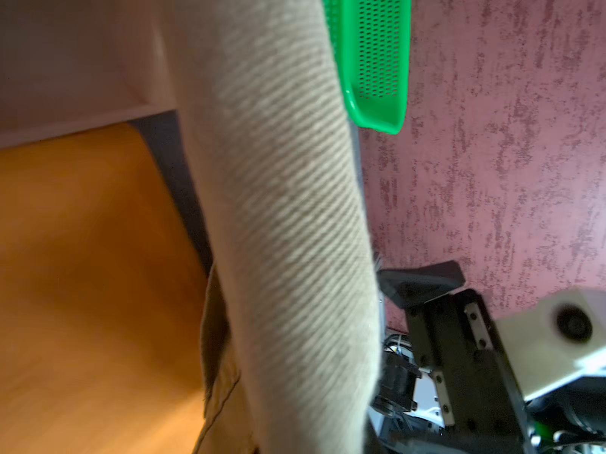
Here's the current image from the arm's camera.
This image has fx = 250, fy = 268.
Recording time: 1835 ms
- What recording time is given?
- The recording time given is 1835 ms.
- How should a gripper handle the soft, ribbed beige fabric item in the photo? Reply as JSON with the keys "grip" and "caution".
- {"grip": "pinch a fold of the fabric gently", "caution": "avoid snagging or stretching the knit"}
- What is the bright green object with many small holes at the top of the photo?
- It is a green plastic basket.
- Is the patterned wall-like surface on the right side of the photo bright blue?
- No, it's pinkish.
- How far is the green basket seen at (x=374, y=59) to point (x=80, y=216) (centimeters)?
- 45.9 cm.
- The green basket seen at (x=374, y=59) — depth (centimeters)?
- 43.0 cm.
